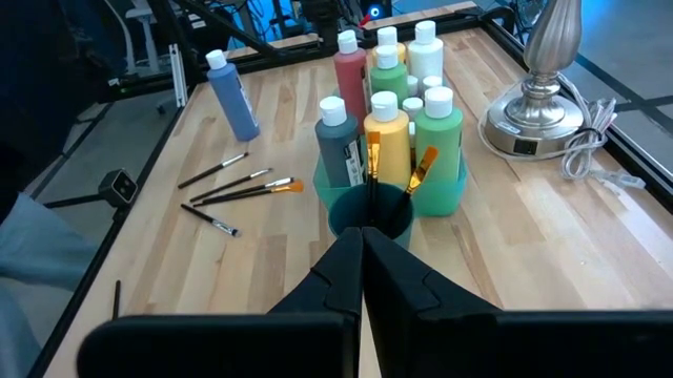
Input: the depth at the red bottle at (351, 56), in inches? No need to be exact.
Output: It's 20 in away.
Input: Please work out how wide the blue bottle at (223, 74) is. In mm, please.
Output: Looks like 45 mm.
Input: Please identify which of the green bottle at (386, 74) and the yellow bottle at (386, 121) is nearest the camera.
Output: Closer: the yellow bottle
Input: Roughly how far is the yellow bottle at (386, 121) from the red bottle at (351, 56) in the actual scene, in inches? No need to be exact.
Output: Straight line: 7 in.
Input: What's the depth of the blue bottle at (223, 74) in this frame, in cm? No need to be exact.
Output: It's 56 cm away.
